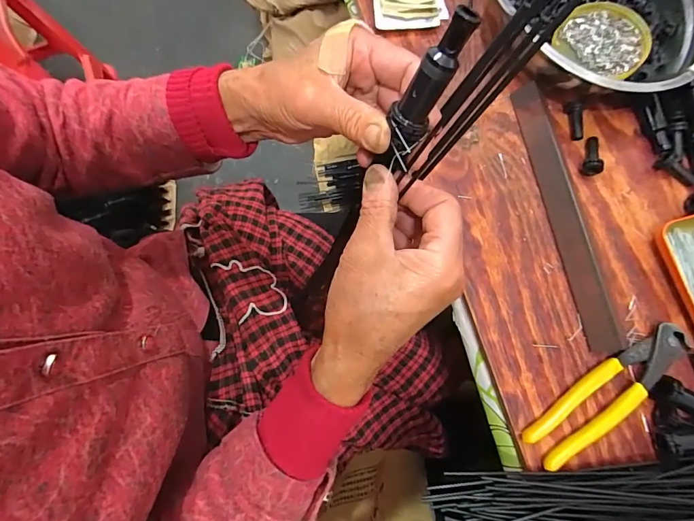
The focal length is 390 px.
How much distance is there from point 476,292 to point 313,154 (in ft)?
3.20

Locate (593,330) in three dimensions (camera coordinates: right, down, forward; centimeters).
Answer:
(22.1, 6.3, 35.3)

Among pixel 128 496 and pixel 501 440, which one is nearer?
pixel 128 496

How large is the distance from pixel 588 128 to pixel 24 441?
499mm

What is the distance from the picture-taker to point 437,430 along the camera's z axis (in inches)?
23.08

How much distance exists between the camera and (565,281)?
0.36m

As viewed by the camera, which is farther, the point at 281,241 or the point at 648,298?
the point at 281,241

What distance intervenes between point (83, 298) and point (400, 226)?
0.21 m

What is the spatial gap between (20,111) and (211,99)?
0.437 ft

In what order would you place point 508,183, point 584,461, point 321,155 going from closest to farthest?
1. point 584,461
2. point 508,183
3. point 321,155

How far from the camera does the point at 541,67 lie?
0.39 m

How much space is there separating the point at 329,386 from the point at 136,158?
244mm

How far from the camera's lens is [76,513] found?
0.594ft

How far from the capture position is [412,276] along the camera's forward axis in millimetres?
219

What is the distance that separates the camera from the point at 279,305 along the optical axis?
0.47 m

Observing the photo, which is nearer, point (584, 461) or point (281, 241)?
point (584, 461)

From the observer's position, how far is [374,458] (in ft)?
2.81

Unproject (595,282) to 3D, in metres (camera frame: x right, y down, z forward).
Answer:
(0.224, 0.020, 0.353)

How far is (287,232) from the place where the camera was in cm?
55.6

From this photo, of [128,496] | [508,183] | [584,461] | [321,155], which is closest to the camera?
[128,496]

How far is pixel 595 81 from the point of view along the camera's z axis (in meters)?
0.35

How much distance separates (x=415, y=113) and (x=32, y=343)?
22.5 centimetres

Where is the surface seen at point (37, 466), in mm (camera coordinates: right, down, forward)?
(-141, 94, 179)
